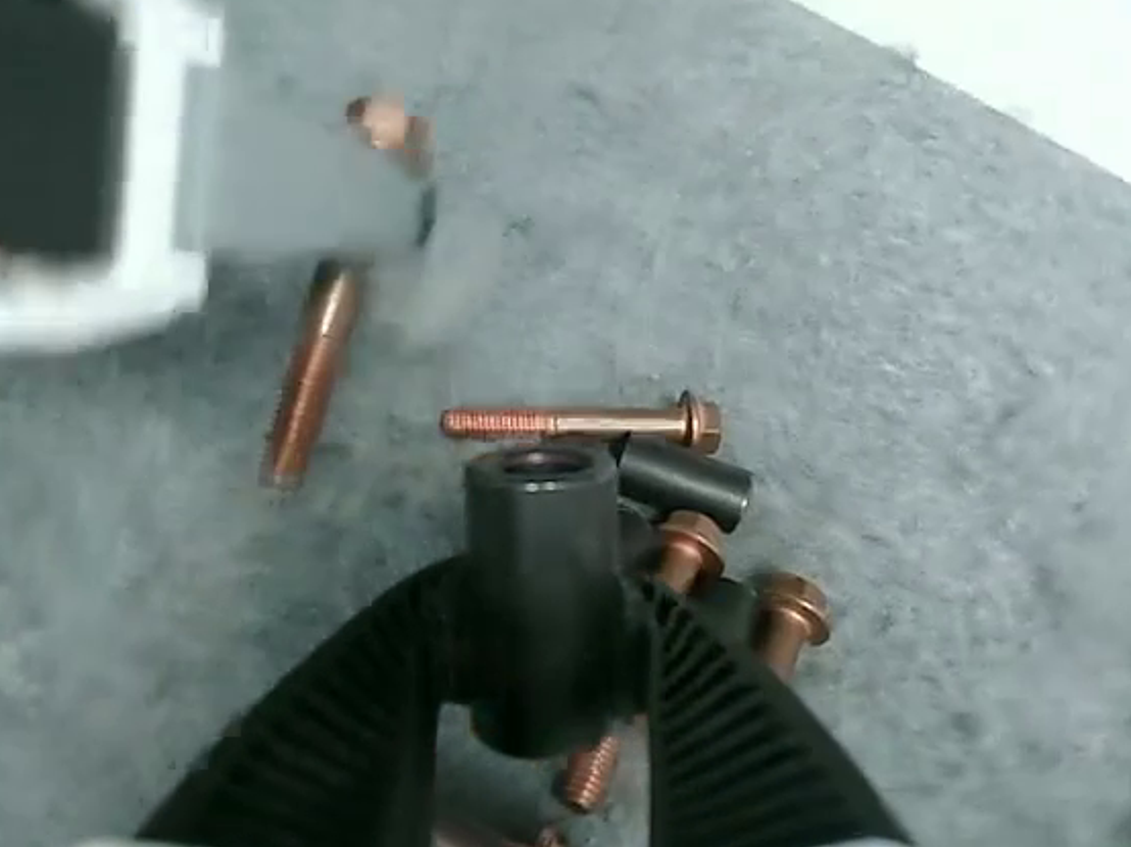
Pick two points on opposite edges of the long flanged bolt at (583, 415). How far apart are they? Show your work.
Actual size ≈ 7.1 cm
Opposite edges: (448, 408), (721, 423)
Size in the image = √((721 - 448)² + (423 - 408)²) = 273 px
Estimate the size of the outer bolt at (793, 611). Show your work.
Actual size ≈ 2.4 cm
Opposite edges: (791, 676), (795, 574)
Size in the image = √((795 - 791)² + (676 - 574)²) = 102 px
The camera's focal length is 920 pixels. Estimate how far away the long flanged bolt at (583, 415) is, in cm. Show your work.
Depth = focal length × actual size / size in the image = 920 × 7.1 / 273 = 23.9 cm
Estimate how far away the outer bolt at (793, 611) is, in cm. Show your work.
Depth = focal length × actual size / size in the image = 920 × 2.4 / 102 = 21.6 cm
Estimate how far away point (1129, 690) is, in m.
0.228
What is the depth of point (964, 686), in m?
0.219
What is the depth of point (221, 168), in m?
0.110
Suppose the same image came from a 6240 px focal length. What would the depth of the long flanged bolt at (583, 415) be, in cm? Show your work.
Depth = focal length × actual size / size in the image = 6240 × 7.1 / 273 = 162.3 cm
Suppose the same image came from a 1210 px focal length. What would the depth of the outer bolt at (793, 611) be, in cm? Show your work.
Depth = focal length × actual size / size in the image = 1210 × 2.4 / 102 = 28.5 cm
